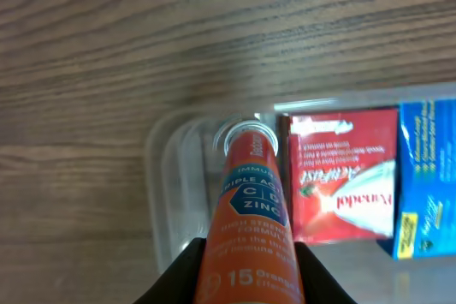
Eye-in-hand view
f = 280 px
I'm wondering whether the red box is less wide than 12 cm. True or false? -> True.
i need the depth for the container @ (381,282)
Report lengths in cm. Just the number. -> 24.0
